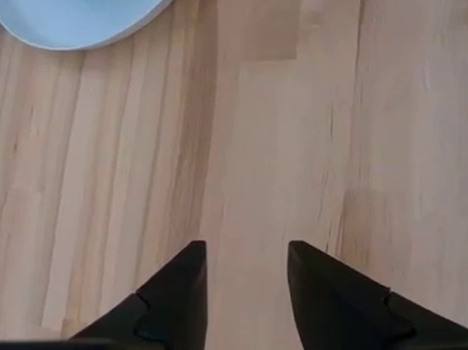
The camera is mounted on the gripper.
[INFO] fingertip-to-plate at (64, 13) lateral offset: 6.4 inches to the left
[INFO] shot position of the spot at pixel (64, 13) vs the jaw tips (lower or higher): higher
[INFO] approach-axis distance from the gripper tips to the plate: 13.9 inches
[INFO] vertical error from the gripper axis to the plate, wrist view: 3.5 inches up
